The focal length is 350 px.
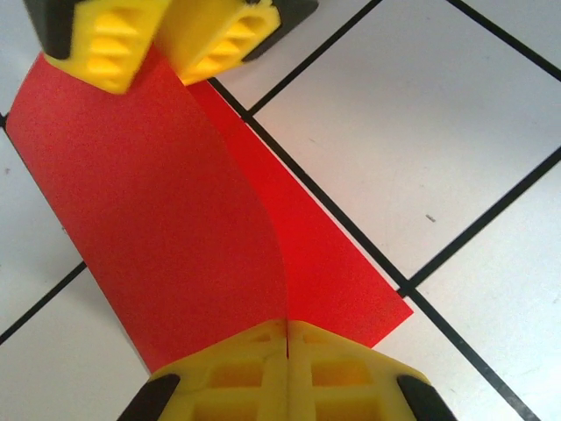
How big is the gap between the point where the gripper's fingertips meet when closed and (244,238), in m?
0.051

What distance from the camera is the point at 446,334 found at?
0.409 feet

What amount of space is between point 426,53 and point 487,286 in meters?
0.098

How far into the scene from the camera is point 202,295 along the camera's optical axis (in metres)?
0.137

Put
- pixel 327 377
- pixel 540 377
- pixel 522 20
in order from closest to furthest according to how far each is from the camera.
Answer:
1. pixel 327 377
2. pixel 540 377
3. pixel 522 20

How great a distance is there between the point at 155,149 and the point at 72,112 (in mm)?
54

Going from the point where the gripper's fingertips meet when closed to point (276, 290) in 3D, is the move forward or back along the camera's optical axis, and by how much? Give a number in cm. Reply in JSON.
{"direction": "forward", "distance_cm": 4.4}

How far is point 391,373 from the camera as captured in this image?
0.065 metres

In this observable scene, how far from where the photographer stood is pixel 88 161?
15.5 centimetres

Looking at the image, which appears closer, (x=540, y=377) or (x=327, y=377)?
(x=327, y=377)

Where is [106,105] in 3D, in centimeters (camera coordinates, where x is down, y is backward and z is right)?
(-4.5, -14.6, -7.3)

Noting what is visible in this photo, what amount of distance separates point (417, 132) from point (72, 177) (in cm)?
15.5

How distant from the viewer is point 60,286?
162 mm

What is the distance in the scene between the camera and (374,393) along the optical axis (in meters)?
0.059

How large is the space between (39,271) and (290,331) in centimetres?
14.5

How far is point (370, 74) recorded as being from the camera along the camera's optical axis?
0.492 feet

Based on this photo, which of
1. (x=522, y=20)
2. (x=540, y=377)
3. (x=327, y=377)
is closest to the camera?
(x=327, y=377)

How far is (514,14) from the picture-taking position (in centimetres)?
14.2

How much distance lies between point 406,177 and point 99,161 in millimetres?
130

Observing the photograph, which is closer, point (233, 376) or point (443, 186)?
point (233, 376)

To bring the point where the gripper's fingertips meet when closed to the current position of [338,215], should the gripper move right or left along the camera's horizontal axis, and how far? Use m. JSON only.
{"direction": "right", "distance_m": 0.023}

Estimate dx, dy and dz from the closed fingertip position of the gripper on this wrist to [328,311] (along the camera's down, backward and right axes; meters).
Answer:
(0.004, -0.040, 0.018)

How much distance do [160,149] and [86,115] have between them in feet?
0.150

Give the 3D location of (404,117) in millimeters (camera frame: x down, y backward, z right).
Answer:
(-40, -143, 52)

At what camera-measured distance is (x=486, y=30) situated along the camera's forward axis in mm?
143

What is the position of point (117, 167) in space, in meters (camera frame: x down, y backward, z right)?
(-0.019, -0.146, -0.068)
